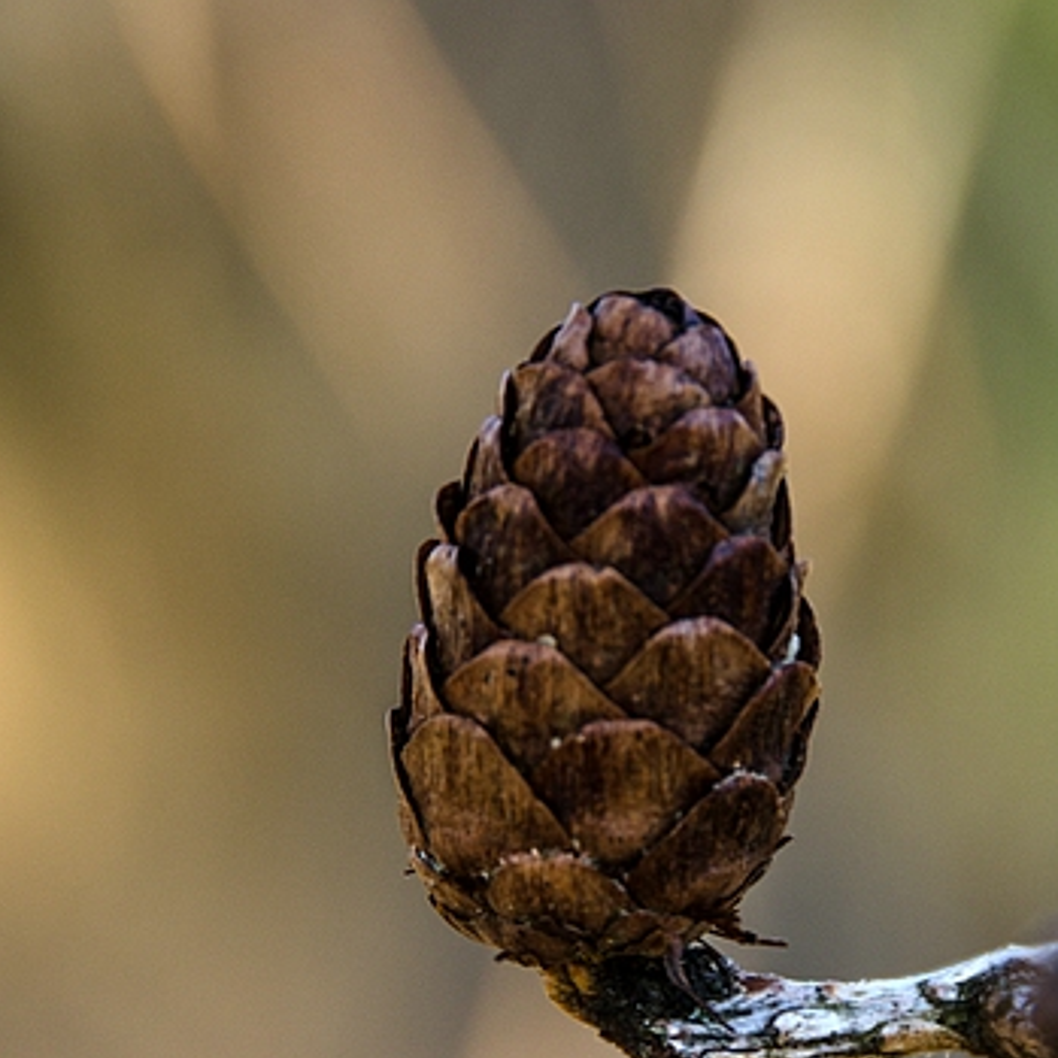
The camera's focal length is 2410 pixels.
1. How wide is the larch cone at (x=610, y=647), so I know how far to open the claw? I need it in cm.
1.8 centimetres.
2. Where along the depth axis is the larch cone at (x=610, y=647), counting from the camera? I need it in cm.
10.7 centimetres.
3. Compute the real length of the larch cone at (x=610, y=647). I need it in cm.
3.1 centimetres.
